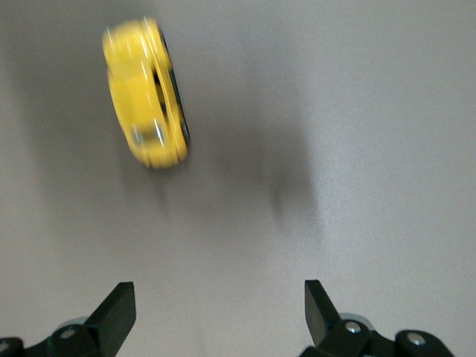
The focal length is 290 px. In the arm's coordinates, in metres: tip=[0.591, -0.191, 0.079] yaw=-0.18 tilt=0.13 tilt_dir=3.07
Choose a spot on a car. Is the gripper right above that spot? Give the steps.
Car: at (141, 76)
Going straight down, the gripper lands at: (238, 238)
Gap right in the image ≈ -0.062 m
Gap up in the image ≈ 0.128 m
Image right, in the arm's axes = (cos(yaw), sin(yaw)) = (cos(-0.18), sin(-0.18)) = (0.984, -0.179)
Image up, in the arm's axes = (-sin(yaw), cos(yaw)) = (0.179, 0.984)
Move = gap right × image right + gap up × image up = -0.062 × (0.984, -0.179) + 0.128 × (0.179, 0.984) = (-0.038, 0.137) m
Goal = tip + move = (0.591, -0.191) + (-0.038, 0.137) = (0.553, -0.054) m
Distance to move = √((-0.038)² + 0.137²) = 0.142 m
Lined up (within 0.02 m)? 0.142 ≥ 0.02, so no
